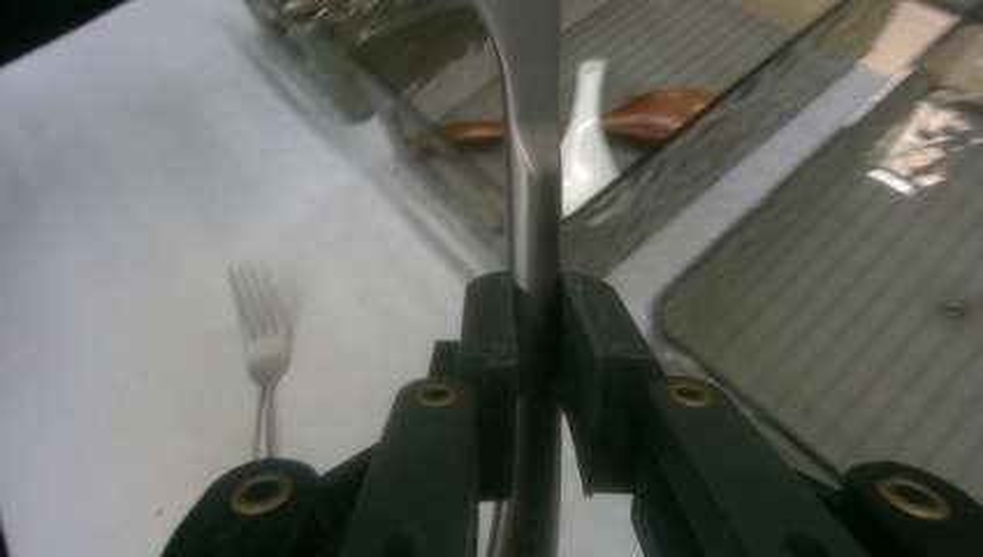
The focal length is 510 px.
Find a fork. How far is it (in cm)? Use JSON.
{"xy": [267, 342], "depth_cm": 26.3}
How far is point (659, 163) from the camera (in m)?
0.199
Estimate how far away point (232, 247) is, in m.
0.296
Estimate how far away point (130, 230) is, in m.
0.313
